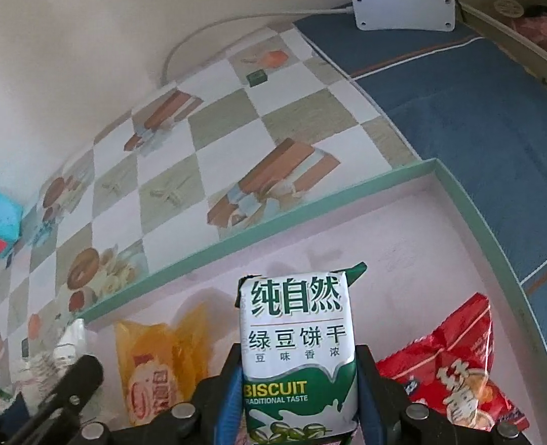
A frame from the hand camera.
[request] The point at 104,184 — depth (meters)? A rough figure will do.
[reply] around 0.31 meters
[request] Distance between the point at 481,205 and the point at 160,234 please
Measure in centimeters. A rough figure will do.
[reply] around 24 centimeters
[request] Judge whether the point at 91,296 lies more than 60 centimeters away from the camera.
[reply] nope
